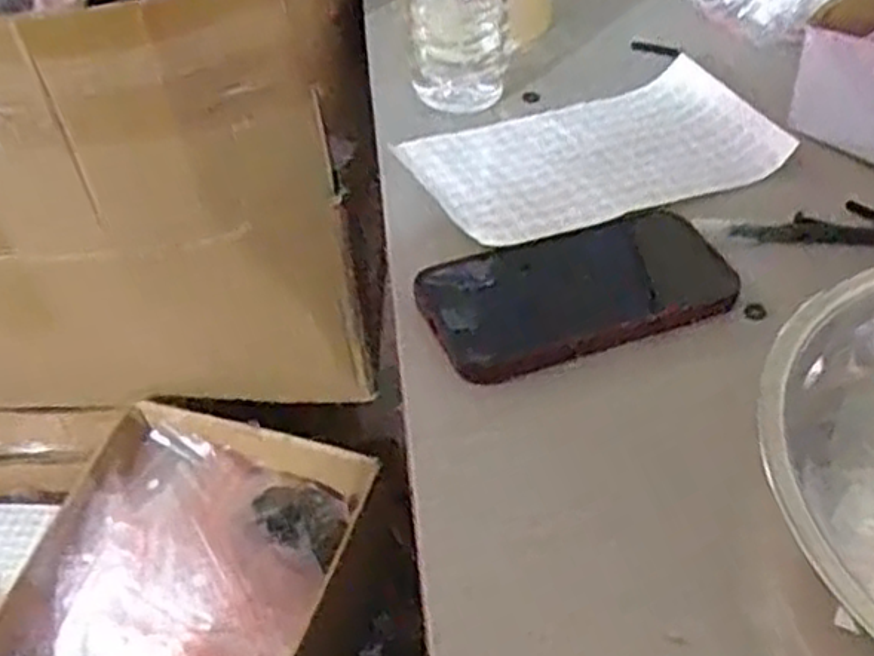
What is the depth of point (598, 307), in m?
0.505
